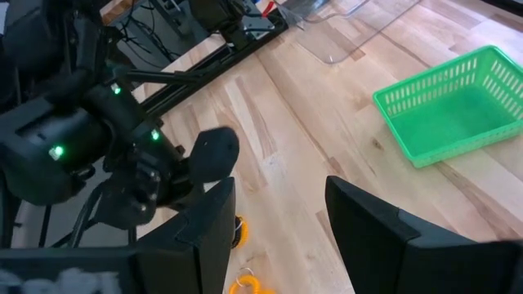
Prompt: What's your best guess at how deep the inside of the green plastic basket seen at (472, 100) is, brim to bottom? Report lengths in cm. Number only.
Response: 5.1

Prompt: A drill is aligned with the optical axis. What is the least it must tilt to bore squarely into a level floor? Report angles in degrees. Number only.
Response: 40

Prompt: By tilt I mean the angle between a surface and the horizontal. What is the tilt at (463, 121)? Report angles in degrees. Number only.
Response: 1

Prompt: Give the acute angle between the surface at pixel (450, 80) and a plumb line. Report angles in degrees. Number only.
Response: 9

